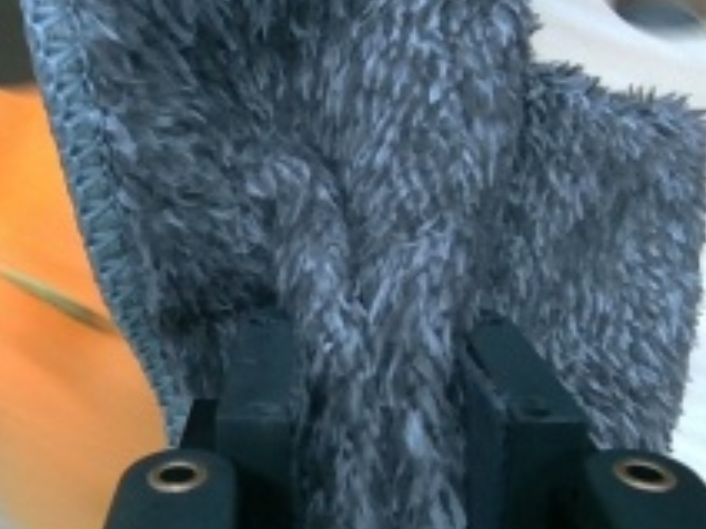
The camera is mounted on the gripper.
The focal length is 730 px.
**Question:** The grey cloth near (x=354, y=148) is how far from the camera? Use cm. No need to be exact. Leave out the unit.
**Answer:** 10

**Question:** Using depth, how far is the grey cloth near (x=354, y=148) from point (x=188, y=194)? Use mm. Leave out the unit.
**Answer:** 24

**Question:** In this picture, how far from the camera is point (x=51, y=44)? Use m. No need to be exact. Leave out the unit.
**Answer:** 0.09

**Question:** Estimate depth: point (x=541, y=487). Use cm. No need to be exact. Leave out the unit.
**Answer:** 8

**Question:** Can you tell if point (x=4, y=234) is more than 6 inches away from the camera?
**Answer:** No.

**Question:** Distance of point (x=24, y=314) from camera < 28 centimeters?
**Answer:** Yes.

